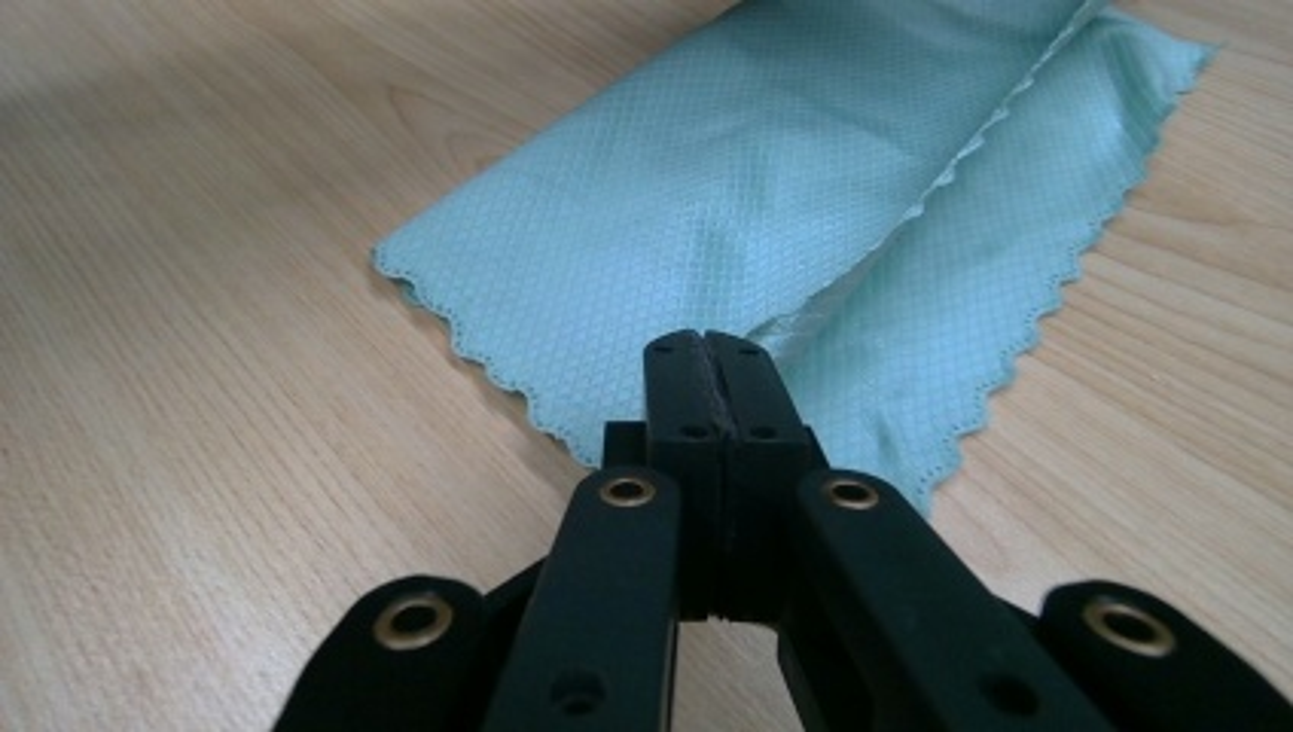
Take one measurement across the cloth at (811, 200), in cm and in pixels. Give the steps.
Physical size ≈ 12.9 cm
Opposite edges: (623, 79), (1031, 341)
Size in pixels = sqrt((1031 - 623)^2 + (341 - 79)^2) = 485 px
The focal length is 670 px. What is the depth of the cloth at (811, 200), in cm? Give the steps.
Distance = focal length * physical size / size in pixels = 670 * 12.9 / 485 = 17.8 cm
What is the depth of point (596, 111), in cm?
18.6
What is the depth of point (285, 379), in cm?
13.8
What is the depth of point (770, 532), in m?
0.076
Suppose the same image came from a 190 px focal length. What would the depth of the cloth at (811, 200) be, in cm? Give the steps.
Distance = focal length * physical size / size in pixels = 190 * 12.9 / 485 = 5.1 cm
